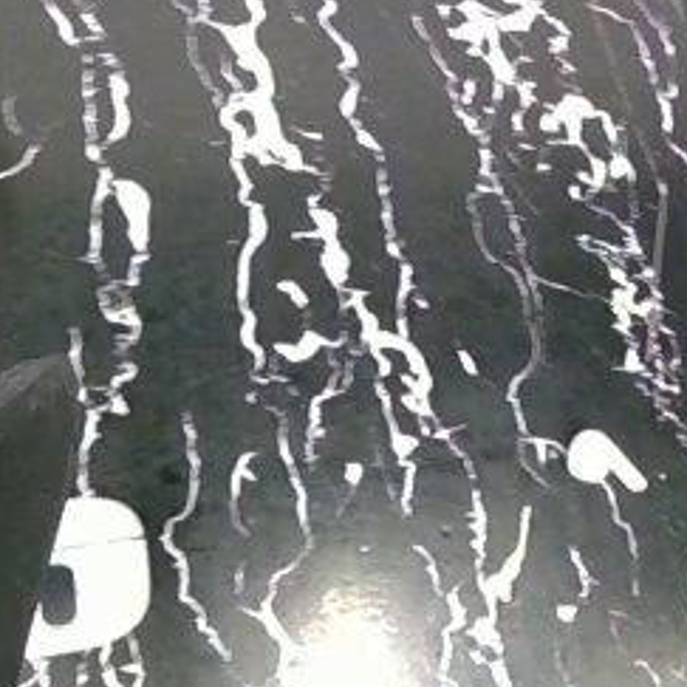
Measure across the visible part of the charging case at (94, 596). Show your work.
True size ≈ 4.5 cm
Endpoints: (79, 651), (121, 504)
Size in pixels = √((121 − 79)² + (651 − 504)²) = 153 px
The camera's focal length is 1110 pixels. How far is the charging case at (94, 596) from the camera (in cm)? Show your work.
Distance = focal length × true size / size in pixels = 1110 × 4.5 / 153 = 32.6 cm
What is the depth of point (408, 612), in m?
0.377
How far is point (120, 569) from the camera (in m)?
0.339
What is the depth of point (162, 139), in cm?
40.9
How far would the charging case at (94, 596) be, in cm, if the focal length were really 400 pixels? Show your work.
Distance = focal length × true size / size in pixels = 400 × 4.5 / 153 = 11.8 cm
